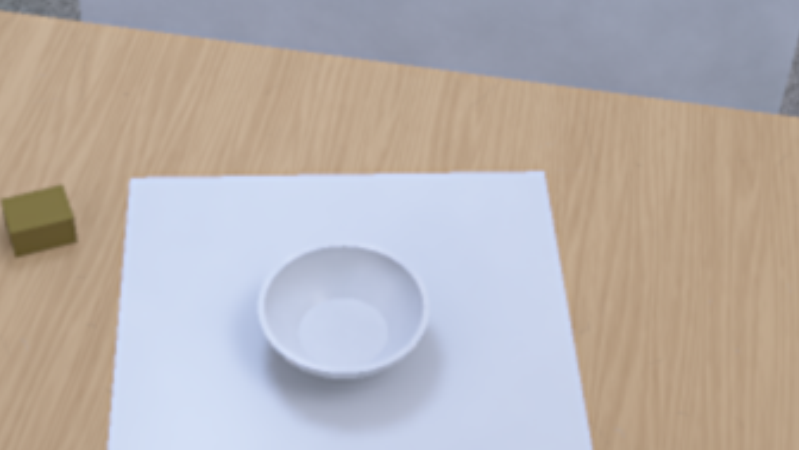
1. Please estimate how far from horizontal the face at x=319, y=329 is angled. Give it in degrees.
roughly 0°
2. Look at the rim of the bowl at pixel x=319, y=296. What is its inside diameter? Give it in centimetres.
roughly 9.2 centimeters
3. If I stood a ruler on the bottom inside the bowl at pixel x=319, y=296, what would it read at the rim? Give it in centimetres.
roughly 2.4 centimeters
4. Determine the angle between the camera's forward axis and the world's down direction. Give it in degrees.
roughly 43°
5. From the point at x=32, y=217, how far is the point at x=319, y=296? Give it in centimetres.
roughly 18.1 centimeters
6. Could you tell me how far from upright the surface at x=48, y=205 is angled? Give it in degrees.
roughly 90°
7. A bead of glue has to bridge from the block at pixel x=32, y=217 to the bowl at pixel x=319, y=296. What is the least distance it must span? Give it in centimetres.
roughly 13.0 centimeters
